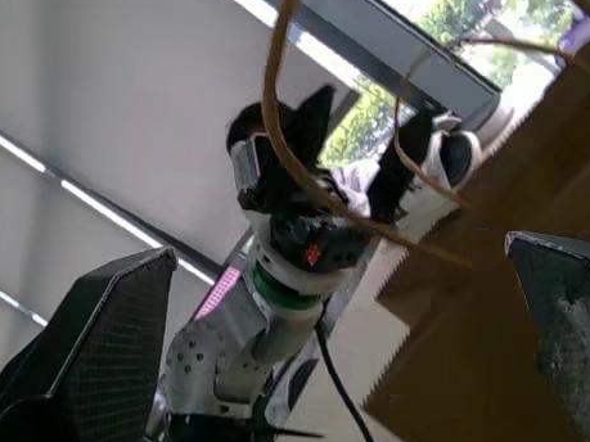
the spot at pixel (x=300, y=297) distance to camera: 30.6 cm
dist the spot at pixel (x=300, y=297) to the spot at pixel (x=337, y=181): 7.3 cm
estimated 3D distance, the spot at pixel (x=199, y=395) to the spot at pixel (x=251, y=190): 12.8 cm
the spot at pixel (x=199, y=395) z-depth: 31.4 cm
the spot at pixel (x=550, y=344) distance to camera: 8.8 cm
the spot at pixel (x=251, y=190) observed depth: 31.3 cm
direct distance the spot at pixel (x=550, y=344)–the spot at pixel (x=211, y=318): 26.5 cm
